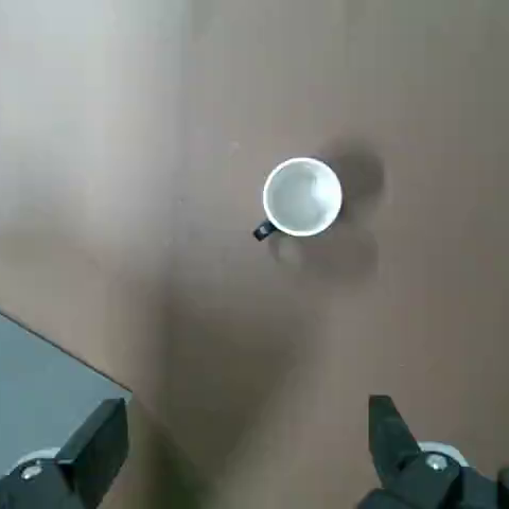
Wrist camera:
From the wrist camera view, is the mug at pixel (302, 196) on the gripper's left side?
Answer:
No.
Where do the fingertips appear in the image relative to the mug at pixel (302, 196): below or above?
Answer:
Below.
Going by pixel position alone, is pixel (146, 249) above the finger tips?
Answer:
Yes.
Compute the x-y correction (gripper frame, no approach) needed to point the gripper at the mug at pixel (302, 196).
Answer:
Right by 1.9 inches / up by 3.5 inches.
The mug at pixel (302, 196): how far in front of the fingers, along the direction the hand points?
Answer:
Approx. 17.2 inches.
